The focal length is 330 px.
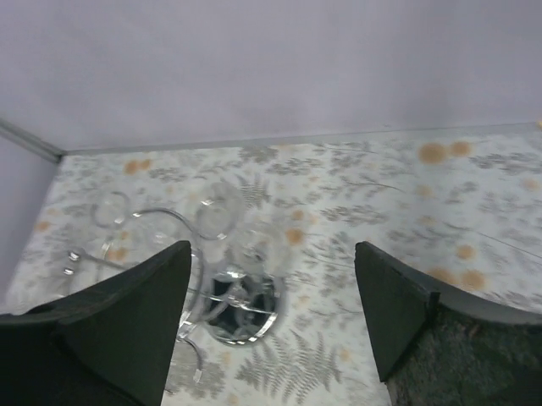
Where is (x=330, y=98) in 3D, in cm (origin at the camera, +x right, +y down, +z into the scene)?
(9.0, -17.1, 52.3)

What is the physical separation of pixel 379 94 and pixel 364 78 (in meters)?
0.042

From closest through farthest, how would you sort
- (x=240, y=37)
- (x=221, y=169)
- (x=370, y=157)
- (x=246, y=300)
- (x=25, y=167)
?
(x=240, y=37)
(x=246, y=300)
(x=370, y=157)
(x=221, y=169)
(x=25, y=167)

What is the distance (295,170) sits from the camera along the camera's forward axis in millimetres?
596

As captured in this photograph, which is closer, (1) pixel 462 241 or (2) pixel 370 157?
(1) pixel 462 241

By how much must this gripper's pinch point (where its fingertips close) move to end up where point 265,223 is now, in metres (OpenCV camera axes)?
(-0.014, 0.011, 0.427)

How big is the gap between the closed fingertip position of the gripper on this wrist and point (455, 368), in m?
0.092

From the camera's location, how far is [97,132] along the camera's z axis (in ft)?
2.415

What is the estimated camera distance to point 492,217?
0.460 metres

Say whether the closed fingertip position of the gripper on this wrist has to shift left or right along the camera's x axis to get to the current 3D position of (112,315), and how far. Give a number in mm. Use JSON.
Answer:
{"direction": "left", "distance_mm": 38}

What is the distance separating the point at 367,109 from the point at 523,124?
23.5cm

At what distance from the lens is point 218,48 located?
45.6 centimetres

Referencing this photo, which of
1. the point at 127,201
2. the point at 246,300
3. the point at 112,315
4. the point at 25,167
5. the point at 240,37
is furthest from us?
the point at 25,167

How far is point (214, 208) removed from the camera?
61.4 centimetres

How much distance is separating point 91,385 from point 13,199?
92.8cm

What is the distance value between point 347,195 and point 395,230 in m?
0.094

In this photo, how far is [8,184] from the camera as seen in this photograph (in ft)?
2.554

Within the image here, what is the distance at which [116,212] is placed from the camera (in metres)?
0.704

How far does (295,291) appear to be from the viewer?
51.5 cm

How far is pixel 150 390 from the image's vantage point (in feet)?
0.333

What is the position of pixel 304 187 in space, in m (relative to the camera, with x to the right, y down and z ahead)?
(0.053, -0.034, 0.578)

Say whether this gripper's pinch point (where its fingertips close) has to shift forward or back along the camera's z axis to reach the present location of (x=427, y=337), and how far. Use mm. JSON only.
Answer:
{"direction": "back", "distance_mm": 71}

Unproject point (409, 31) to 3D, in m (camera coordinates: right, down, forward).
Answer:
(0.162, -0.209, 0.391)

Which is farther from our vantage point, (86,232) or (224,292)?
(86,232)

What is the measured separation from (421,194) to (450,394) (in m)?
0.477

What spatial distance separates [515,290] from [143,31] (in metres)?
0.597

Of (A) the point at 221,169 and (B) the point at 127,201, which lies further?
(B) the point at 127,201
